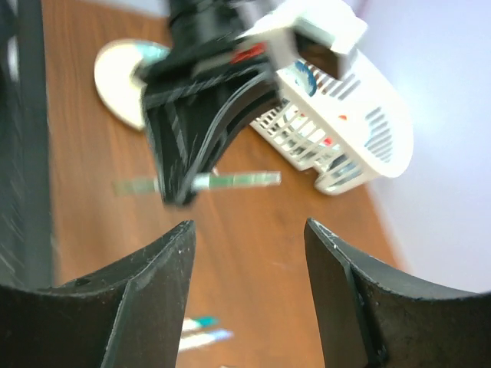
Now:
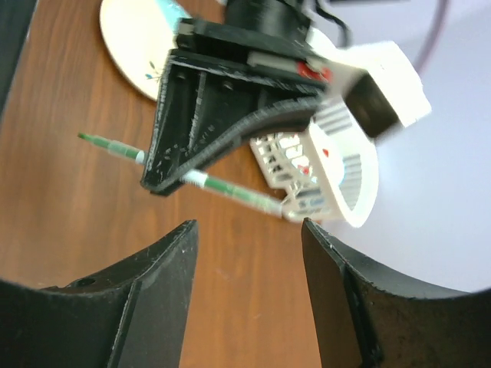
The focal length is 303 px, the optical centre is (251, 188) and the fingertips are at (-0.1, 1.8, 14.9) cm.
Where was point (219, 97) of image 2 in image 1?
[190, 112]
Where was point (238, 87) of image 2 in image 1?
[201, 96]
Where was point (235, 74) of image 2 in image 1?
[189, 89]
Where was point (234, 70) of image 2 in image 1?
[188, 86]
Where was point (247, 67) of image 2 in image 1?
[193, 79]
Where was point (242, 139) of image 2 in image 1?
[228, 136]
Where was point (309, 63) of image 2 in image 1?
[236, 48]
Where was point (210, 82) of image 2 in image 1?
[179, 104]
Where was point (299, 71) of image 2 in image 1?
[233, 59]
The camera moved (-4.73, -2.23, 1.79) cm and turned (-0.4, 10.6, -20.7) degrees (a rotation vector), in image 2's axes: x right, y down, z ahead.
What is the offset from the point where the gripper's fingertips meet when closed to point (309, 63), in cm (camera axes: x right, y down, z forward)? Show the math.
Same point in image 1: (236, 48)
Lens distortion: small
Corrected for the turn = (236, 48) rotated by (0.4, -10.6, 20.7) degrees = (232, 38)
Shift in x = 232 − 309 = -77 px
Pixels from centre = 232 − 251 = -19 px
Depth = (focal length × move right − pixels from centre × move ahead) ÷ shift = (303 × (-4.73) − (-19) × 1.79) ÷ (-77) = (-1433.19 − (-34.01)) ÷ (-77) = -1399.18 ÷ (-77) = 18.2 cm
Right of the camera = (x − centre x) × depth ÷ focal length = (309 − 251) × 18.2 ÷ 303 = 3.5 cm
Down from the camera = (y − centre y) × depth ÷ focal length = (63 − 188) × 18.2 ÷ 303 = -7.5 cm
From the fingertips = (right, down, depth) − fingertips = (3.5, -7.5, 18.2) − (-0.1, 1.8, 14.9) = (3.6, -9.3, 3.3) cm
Between the fingers? no
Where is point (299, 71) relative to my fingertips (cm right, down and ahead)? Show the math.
Same point in image 1: (233, 59)
Lens distortion: small
Corrected for the turn = (233, 59) rotated by (0.4, -10.6, 20.7) degrees = (225, 47)
Shift in x = 225 − 299 = -74 px
Pixels from centre = 225 − 251 = -26 px
Depth = (focal length × move right − pixels from centre × move ahead) ÷ shift = (303 × (-4.73) − (-26) × 1.79) ÷ (-74) = (-1433.19 − (-46.54)) ÷ (-74) = -1386.65 ÷ (-74) = 18.7 cm
Right of the camera = (x − centre x) × depth ÷ focal length = (299 − 251) × 18.7 ÷ 303 = 3.0 cm
Down from the camera = (y − centre y) × depth ÷ focal length = (71 − 188) × 18.7 ÷ 303 = -7.2 cm
From the fingertips = (right, down, depth) − fingertips = (3.0, -7.2, 18.7) − (-0.1, 1.8, 14.9) = (3.1, -9.0, 3.8) cm
Between the fingers? no
